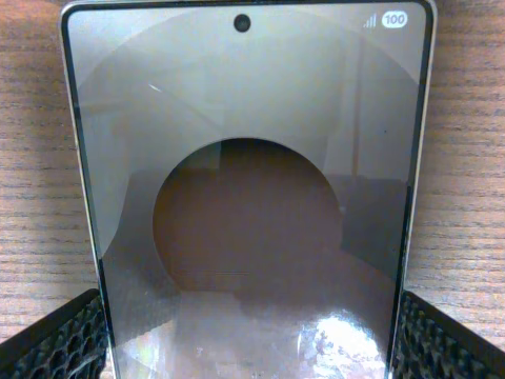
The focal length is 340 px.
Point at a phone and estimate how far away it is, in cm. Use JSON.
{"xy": [247, 101], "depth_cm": 7.7}
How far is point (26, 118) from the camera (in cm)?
8.4
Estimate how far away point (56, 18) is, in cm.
7.8
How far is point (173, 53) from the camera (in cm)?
7.4
